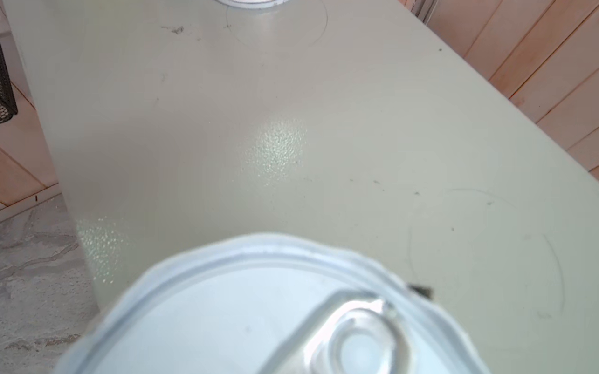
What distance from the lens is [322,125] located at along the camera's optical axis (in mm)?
156

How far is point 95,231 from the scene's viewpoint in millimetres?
122

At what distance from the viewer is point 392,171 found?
14.9 centimetres

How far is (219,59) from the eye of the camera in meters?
0.168

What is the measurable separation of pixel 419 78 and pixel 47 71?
0.197 metres

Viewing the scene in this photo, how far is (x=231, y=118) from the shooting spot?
152mm

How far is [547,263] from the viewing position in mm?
137

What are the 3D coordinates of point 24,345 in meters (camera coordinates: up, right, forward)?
(-0.202, -0.376, 0.390)

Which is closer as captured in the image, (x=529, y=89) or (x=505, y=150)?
(x=505, y=150)

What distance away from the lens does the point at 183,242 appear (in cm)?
12.4

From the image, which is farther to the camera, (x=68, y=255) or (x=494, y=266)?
(x=68, y=255)

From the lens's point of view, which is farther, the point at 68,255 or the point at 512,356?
the point at 68,255

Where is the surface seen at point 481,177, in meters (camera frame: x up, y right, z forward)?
(0.004, 0.082, 0.152)

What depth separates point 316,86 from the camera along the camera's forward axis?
0.166 metres

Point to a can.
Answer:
(256, 363)

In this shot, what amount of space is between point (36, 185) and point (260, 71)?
21.22 inches

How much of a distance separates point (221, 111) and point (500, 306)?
0.142m

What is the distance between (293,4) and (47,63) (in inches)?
5.58
